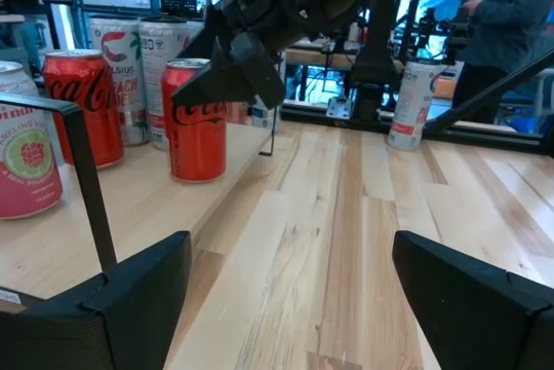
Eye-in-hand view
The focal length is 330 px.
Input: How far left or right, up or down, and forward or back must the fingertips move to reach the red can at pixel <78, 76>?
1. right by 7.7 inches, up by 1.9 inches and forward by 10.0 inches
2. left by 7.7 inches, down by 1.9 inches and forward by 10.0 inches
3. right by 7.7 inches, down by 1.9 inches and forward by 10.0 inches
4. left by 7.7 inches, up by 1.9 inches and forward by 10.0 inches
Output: 4
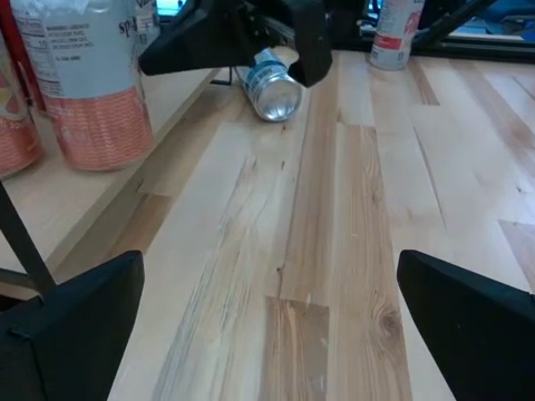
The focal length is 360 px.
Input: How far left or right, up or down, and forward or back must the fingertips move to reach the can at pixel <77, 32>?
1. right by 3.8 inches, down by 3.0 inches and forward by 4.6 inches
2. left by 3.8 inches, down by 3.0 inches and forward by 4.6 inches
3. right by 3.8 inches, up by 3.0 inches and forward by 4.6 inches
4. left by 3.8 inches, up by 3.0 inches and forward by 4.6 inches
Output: 4
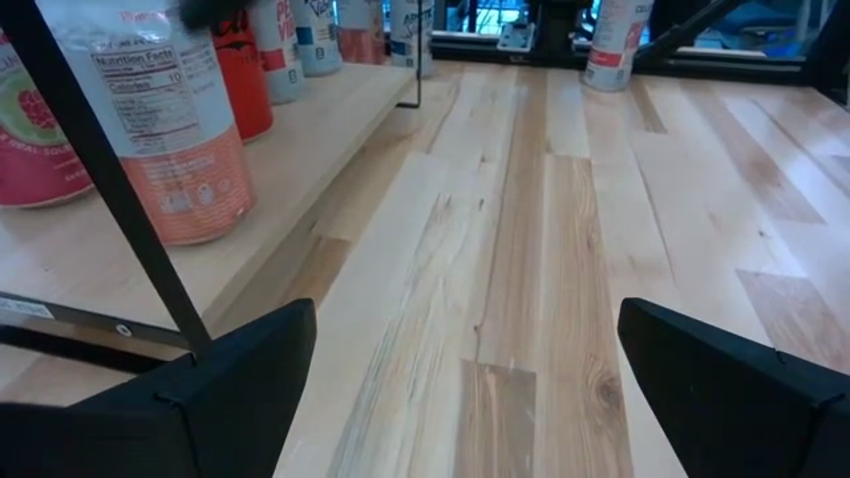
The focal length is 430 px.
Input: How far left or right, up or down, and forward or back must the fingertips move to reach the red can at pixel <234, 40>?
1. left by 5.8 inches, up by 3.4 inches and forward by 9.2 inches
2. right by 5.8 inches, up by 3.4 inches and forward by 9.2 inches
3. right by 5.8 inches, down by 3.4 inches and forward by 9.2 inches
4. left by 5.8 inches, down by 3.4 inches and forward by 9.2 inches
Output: 1
